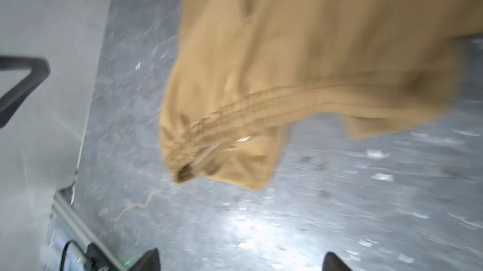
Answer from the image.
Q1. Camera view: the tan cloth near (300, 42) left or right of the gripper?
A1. Right.

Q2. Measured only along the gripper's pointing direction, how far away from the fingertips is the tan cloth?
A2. ~149 mm.

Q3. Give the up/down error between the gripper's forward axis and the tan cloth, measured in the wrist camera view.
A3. Up 84 mm.

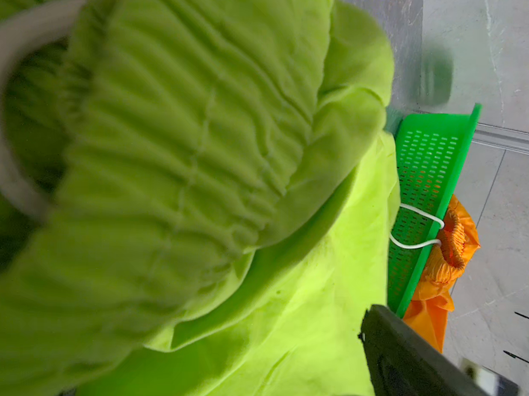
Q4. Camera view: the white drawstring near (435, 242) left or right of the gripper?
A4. Right.

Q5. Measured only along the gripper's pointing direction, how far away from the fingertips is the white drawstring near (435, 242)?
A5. ~248 mm.

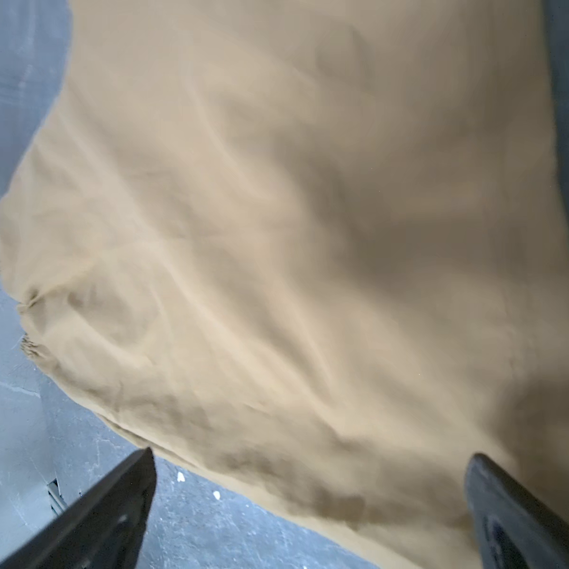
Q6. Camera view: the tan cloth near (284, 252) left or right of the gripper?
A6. Left.

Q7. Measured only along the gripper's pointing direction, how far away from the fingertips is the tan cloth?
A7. ~64 mm.

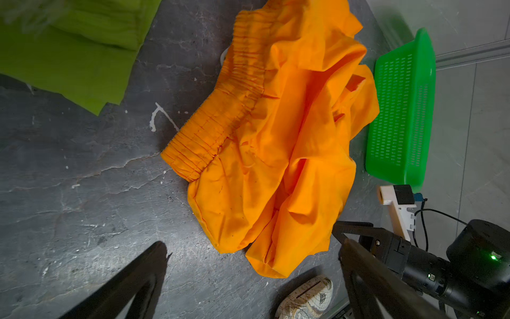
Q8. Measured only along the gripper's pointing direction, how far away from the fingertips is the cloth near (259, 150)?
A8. ~115 mm.

